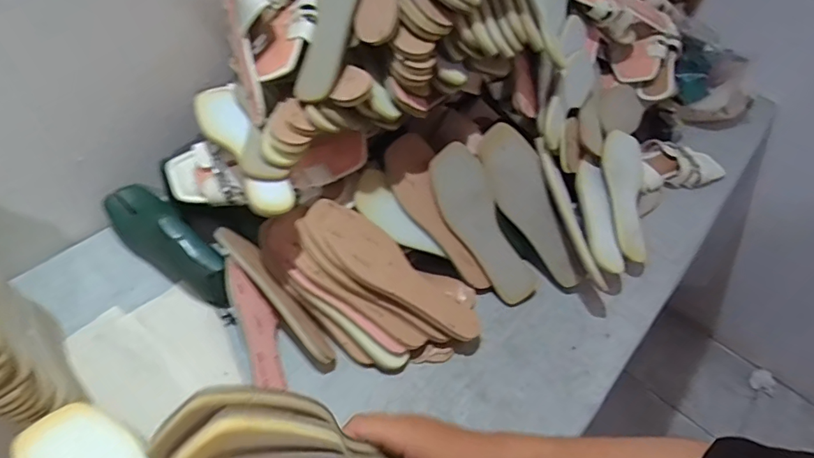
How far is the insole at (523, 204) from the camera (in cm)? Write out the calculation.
Edges: (503, 122), (565, 287)
Physical size ≈ 26.3 cm
Size in pixels = √((565 − 503)² + (287 − 122)²) = 176 px
Focal length ≈ 480 px
Distance from the camera = focal length × physical size / size in pixels = 480 × 26.3 / 176 = 71.7 cm
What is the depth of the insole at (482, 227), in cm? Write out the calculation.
Edges: (442, 149), (517, 304)
Physical size ≈ 24.6 cm
Size in pixels = √((517 − 442)² + (304 − 149)²) = 172 px
Distance from the camera = focal length × physical size / size in pixels = 480 × 24.6 / 172 = 68.7 cm
